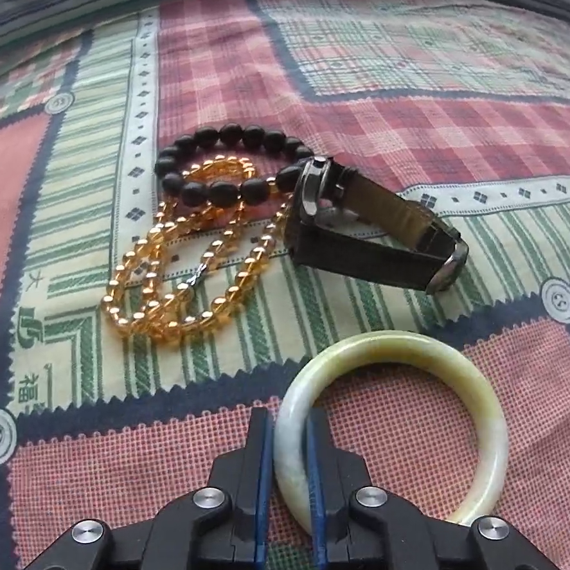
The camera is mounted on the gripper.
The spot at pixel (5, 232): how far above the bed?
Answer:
It's 0.0 inches up.
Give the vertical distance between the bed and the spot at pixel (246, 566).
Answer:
Its height is 1.9 inches.
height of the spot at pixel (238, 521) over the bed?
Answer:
It's 1.7 inches up.
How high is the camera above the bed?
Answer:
It's 5.0 inches up.
